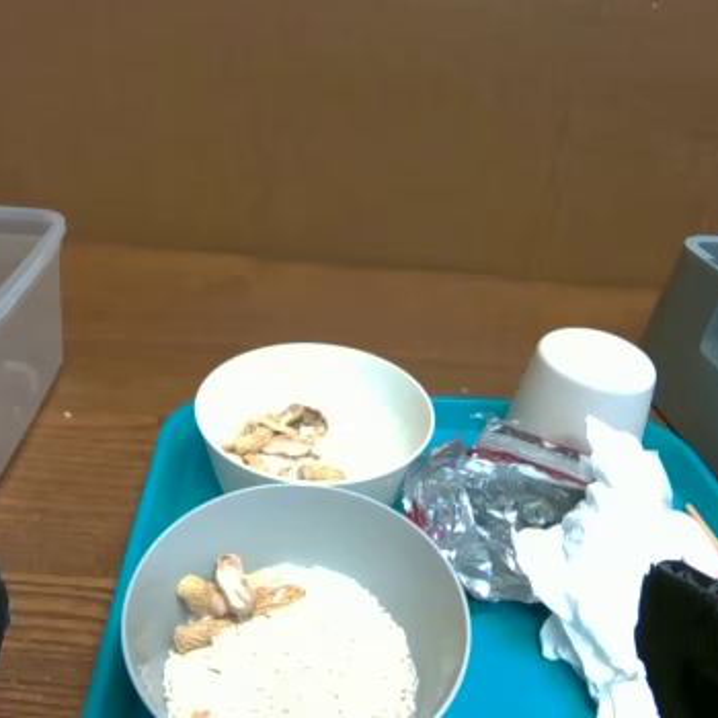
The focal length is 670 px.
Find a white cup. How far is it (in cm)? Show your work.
Pixel: (589, 378)
Edge pixels: (527, 369), (648, 410)
Size in pixels = √((648 - 527)² + (410 - 369)²) = 128 px
True size ≈ 5.8 cm
Depth = focal length · true size / size in pixels = 670 · 5.8 / 128 = 30.4 cm
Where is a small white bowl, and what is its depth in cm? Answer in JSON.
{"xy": [374, 403], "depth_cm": 37.9}
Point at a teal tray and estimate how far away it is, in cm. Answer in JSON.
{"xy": [515, 684], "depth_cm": 26.1}
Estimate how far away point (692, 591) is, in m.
0.083
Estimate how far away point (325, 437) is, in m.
0.375
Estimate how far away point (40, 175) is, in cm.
58.1
